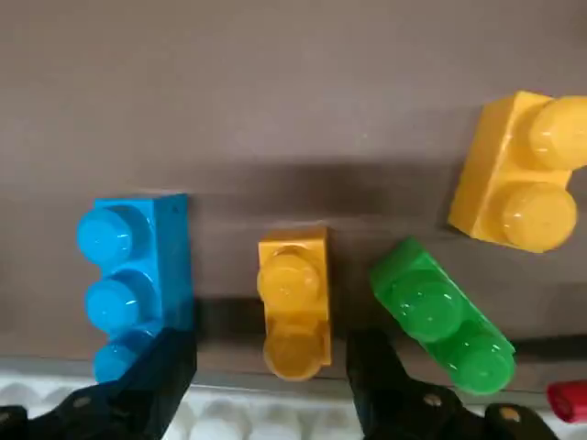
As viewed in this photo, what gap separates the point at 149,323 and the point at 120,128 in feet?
0.361

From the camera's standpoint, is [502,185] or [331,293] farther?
[331,293]

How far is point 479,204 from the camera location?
15.2 centimetres

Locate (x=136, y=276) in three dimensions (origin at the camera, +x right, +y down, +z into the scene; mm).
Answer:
(-76, 25, 167)

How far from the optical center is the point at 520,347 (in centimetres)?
19.4

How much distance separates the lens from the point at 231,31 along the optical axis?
0.605 feet

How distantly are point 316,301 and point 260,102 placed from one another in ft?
0.355

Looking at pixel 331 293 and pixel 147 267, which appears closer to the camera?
pixel 147 267

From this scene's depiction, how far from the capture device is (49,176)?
0.690 feet

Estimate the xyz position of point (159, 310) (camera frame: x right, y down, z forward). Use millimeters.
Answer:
(-67, 43, 174)

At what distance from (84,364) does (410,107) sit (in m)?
0.250

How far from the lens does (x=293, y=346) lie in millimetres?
154

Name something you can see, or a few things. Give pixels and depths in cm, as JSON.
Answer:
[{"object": "yellow block", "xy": [293, 302], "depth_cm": 14.9}]

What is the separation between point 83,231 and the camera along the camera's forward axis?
152 millimetres

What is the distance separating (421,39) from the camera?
0.175 m

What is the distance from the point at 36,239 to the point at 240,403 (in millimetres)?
161

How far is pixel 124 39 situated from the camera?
19.2cm

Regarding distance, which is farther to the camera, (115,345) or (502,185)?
(115,345)
